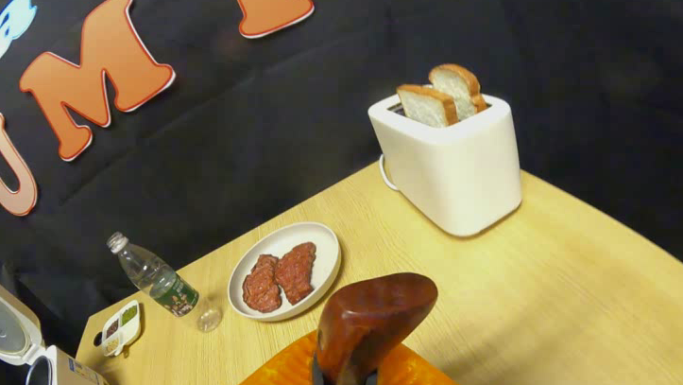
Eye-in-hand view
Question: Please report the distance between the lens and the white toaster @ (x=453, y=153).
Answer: Its depth is about 11.3 in.

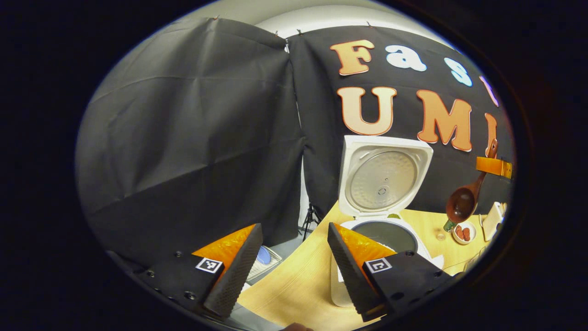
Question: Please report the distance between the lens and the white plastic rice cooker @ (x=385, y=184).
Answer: Its depth is about 12.5 in.

